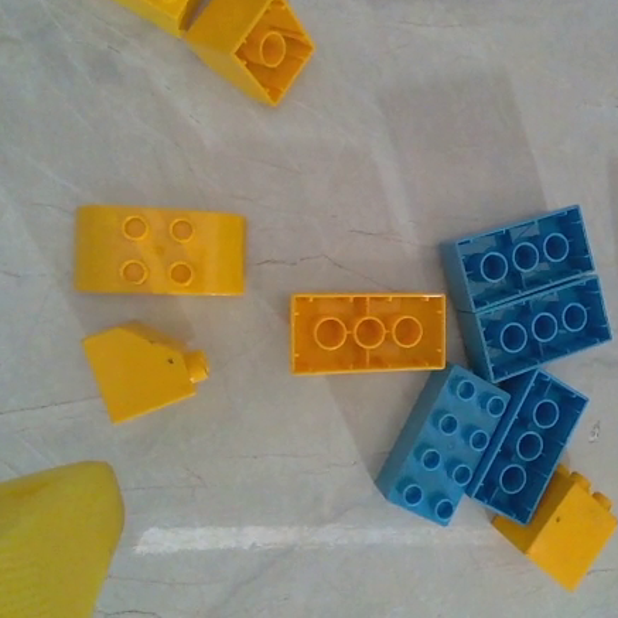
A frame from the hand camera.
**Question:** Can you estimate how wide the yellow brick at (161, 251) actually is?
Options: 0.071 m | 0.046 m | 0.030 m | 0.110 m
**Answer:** 0.030 m

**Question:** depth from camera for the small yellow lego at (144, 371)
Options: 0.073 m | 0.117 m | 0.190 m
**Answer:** 0.190 m

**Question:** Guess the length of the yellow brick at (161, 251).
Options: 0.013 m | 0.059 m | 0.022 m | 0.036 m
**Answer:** 0.059 m

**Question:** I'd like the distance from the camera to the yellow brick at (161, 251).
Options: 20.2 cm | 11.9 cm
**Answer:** 20.2 cm

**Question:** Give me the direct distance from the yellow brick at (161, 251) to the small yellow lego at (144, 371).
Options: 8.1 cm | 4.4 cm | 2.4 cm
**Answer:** 4.4 cm

